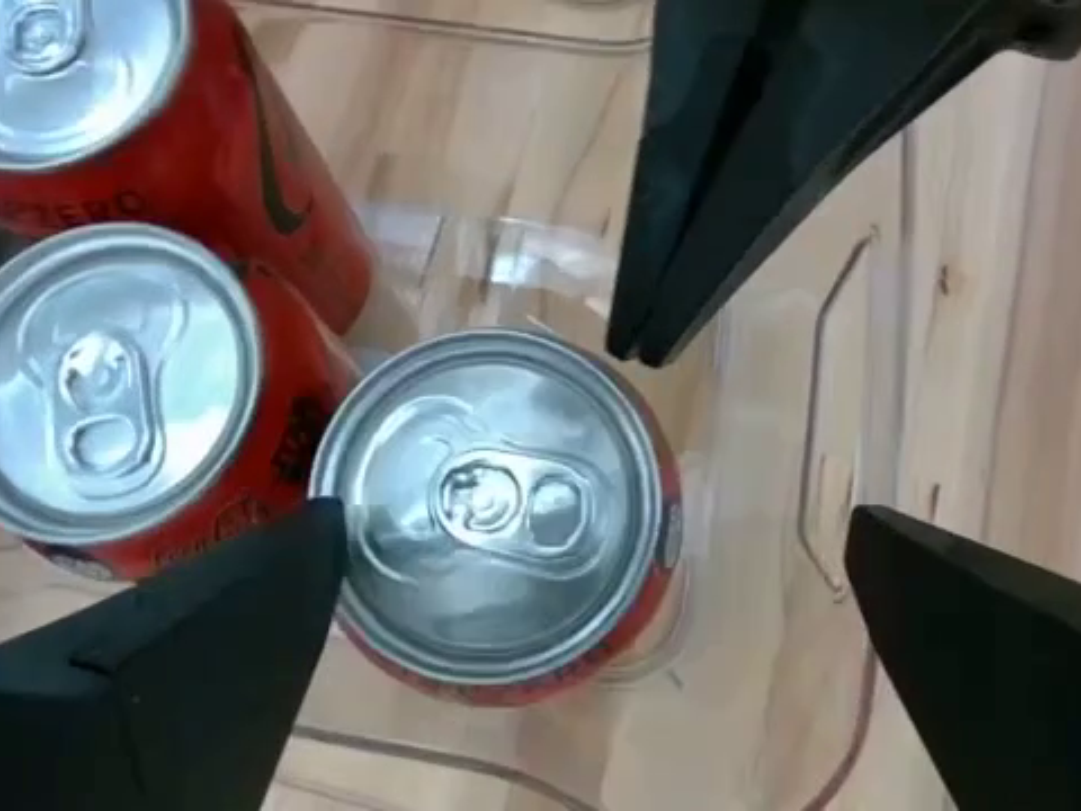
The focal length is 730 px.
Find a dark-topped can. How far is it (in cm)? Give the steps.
Position in the image: (494, 465)
Opposite edges: (460, 335), (543, 697)
Apparent size = sqrt((543 - 460)^2 + (697 - 335)^2) = 371 px
True size: about 5.7 cm
Distance = focal length * true size / apparent size = 730 * 5.7 / 371 = 11.2 cm
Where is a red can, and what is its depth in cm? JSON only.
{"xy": [104, 113], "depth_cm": 12.8}
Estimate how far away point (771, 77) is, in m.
0.101
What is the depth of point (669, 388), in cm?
24.3
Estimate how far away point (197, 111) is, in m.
0.136
